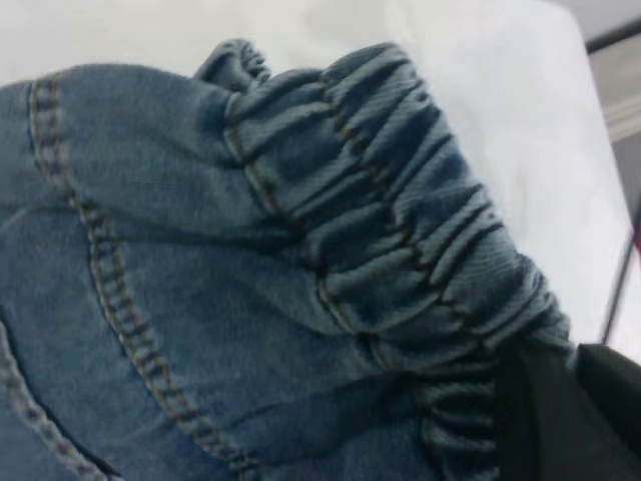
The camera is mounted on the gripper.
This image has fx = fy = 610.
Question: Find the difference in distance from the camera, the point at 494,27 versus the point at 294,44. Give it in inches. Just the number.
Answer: 6.4

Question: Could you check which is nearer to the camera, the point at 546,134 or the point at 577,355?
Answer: point at 577,355

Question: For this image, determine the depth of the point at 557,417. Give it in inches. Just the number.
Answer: 3.8

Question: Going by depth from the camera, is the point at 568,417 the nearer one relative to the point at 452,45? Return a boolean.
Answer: true

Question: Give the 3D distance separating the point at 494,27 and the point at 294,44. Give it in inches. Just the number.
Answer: 10.1

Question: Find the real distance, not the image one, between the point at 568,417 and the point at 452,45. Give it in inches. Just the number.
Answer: 19.9

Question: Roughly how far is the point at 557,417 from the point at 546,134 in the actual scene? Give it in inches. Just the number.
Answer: 22.3

